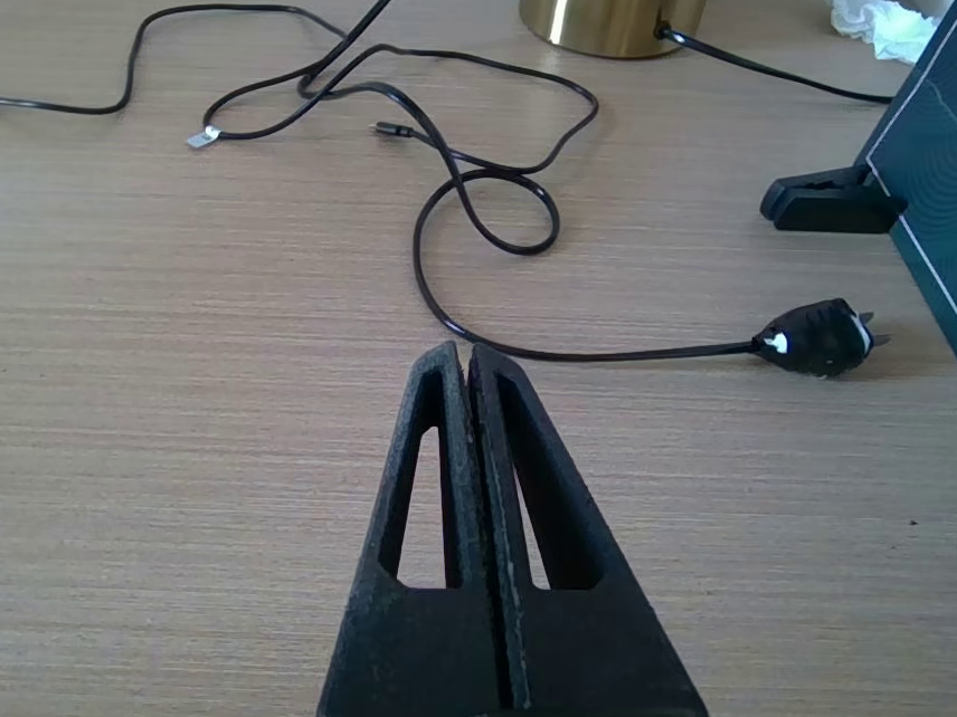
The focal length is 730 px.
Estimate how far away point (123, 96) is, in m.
0.417
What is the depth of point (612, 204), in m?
0.375
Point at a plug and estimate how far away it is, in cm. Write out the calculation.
Location: (816, 341)
Endpoints: (765, 358), (867, 325)
Size in pixels = sqrt((867 - 765)^2 + (358 - 325)^2) = 107 px
Physical size ≈ 4.4 cm
Distance from the camera = focal length * physical size / size in pixels = 730 * 4.4 / 107 = 30.0 cm
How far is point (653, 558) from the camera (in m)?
0.258
